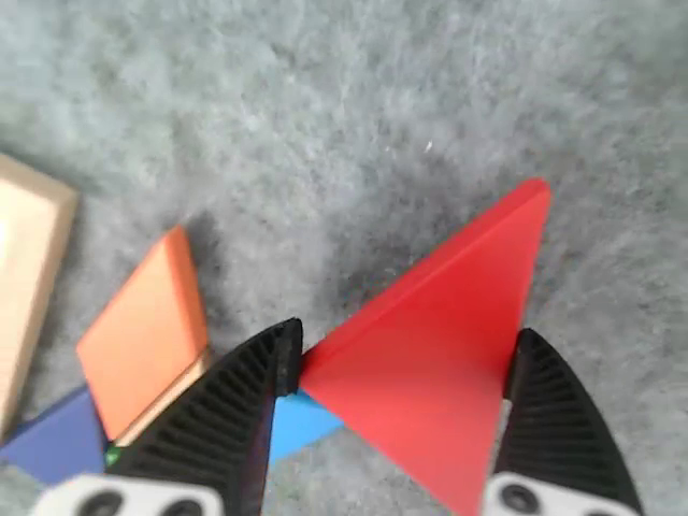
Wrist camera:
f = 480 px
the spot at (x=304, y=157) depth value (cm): 11.1
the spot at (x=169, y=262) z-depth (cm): 11.3
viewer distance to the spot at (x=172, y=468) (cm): 7.8
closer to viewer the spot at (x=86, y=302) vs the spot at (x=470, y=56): spot at (x=470, y=56)
